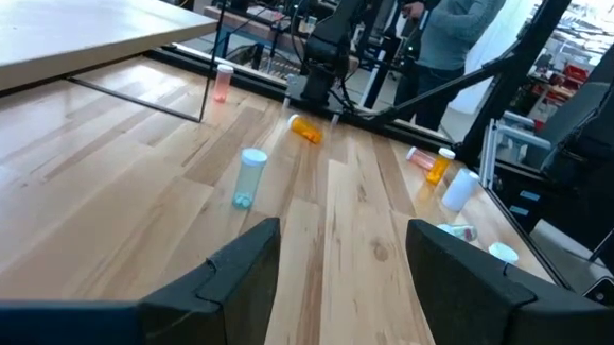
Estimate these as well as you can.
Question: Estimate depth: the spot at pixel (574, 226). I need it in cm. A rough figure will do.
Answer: 294 cm

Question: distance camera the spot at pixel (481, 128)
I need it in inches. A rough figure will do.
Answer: 29 in

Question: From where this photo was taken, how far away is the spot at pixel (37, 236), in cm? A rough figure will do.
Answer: 27 cm

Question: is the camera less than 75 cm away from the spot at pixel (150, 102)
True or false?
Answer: True

